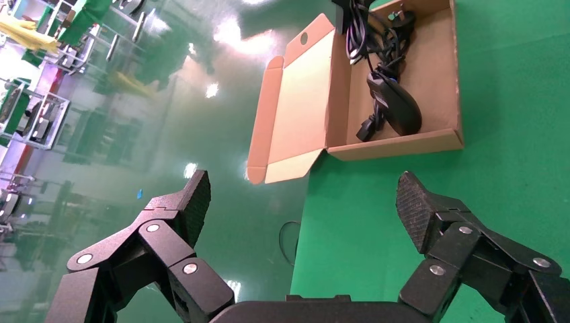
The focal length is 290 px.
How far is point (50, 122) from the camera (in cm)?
420.6
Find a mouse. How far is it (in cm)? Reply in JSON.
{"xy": [398, 104], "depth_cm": 40.3}
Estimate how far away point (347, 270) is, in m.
0.428
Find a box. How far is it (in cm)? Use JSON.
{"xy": [315, 99], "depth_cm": 55.4}
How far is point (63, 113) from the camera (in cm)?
430.8
